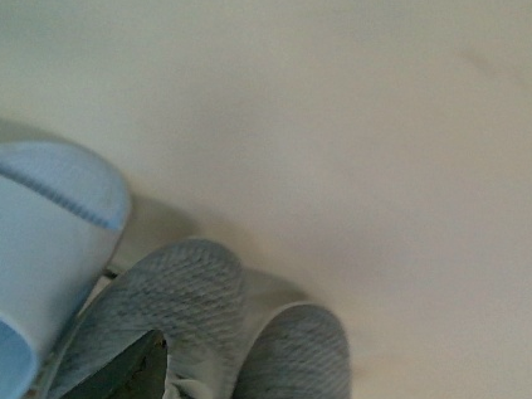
is the gripper right of the slipper at (29,213)
(Y/N) Y
Tell me how much farther the gripper must advance to line up with the slipper at (29,213). Give it in millimetres. 133
